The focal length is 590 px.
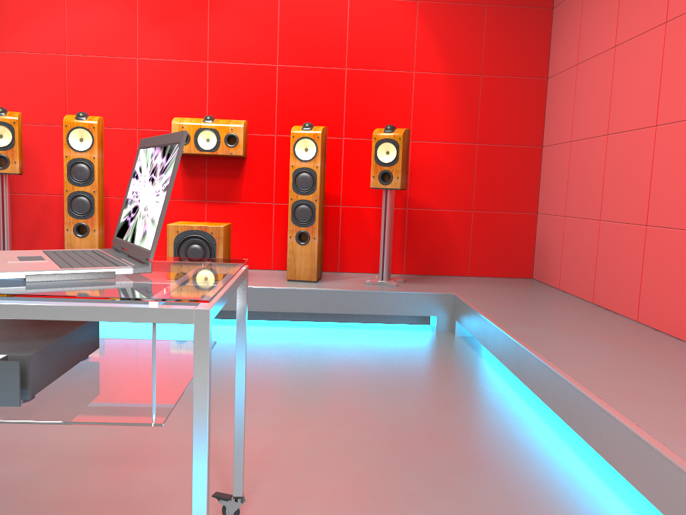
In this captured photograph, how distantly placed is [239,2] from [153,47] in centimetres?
70

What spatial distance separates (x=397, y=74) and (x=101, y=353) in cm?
351

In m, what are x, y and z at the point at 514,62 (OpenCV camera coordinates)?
(1.26, -1.43, 4.38)

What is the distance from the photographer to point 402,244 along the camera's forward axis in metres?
4.50

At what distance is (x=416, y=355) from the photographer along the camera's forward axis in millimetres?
3204

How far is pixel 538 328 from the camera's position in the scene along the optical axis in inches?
112

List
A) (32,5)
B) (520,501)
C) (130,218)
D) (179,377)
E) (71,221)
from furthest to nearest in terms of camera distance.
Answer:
(32,5) > (71,221) > (520,501) > (130,218) > (179,377)

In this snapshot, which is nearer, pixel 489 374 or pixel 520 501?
pixel 520 501

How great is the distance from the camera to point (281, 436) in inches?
82.4

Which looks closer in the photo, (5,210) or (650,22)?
(650,22)

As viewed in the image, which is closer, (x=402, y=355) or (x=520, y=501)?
(x=520, y=501)

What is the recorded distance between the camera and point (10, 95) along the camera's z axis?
4.24 m

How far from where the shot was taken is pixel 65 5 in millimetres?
4193

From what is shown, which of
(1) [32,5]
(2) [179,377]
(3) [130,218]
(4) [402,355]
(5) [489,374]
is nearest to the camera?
(2) [179,377]

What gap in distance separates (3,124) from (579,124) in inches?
145

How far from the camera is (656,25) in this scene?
300 cm

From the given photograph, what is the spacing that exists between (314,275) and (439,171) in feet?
4.24

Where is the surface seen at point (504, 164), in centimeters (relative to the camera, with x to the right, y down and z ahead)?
(122, -70, 447)

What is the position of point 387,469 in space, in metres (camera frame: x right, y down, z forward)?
(0.14, 0.67, 1.88)

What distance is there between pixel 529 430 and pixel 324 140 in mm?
2398

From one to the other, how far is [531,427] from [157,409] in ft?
5.45

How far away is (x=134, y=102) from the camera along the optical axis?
14.1ft

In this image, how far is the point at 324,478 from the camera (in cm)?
181
